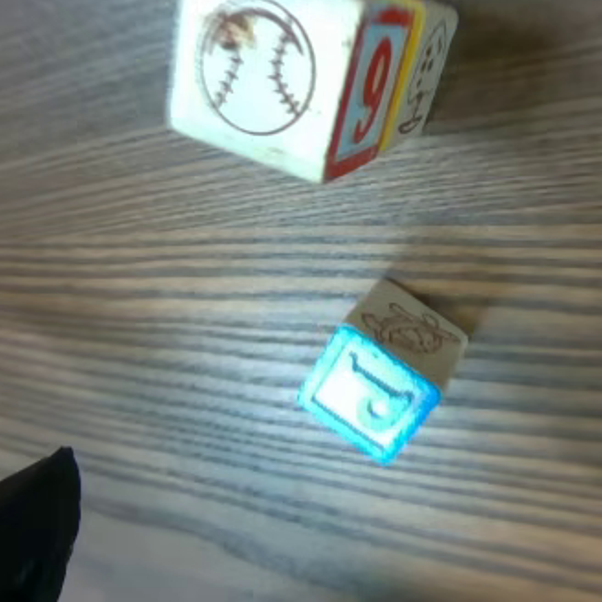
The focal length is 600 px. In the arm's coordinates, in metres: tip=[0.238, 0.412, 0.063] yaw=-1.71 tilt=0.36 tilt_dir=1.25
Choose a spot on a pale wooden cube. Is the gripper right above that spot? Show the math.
Pale wooden cube: pixel (311, 50)
Going straight down, the gripper lands at: (462, 306)
Offset right in the image ≈ -0.013 m
Offset up in the image ≈ 0.066 m
Image right, in the arm's axes = (cos(yaw), sin(yaw)) = (cos(-1.71), sin(-1.71)) = (-0.139, -0.990)
Image up, in the arm's axes = (-sin(yaw), cos(yaw)) = (0.990, -0.139)
Move = offset right × image right + offset up × image up = -0.013 × (-0.139, -0.990) + 0.066 × (0.990, -0.139) = (0.067, 0.004) m
New position = tip + move = (0.238, 0.412) + (0.067, 0.004) = (0.305, 0.416) m
Length of the move = √(0.067² + 0.004²) = 0.067 m
Lined up (within 0.02 m)? 0.067 ≥ 0.02, so no
